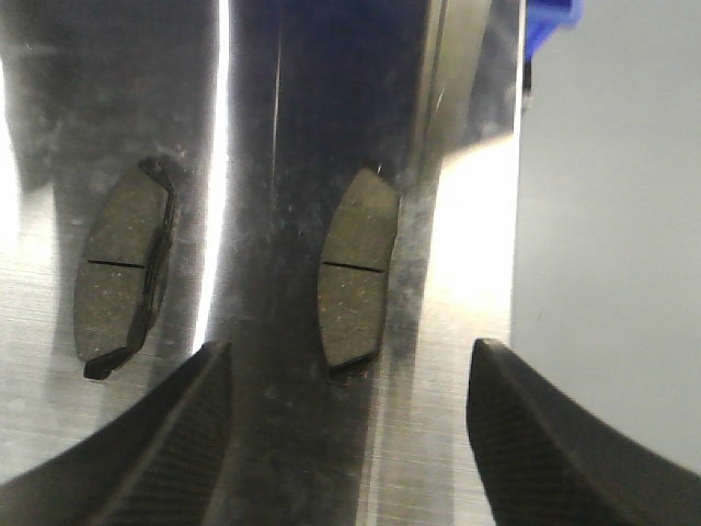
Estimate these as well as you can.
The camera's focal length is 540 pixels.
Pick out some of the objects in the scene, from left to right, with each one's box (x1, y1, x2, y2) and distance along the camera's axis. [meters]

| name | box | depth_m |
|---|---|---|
| dark brown segmented piece | [73, 157, 182, 379] | 0.269 |
| dark brown segmented piece | [318, 170, 399, 369] | 0.273 |

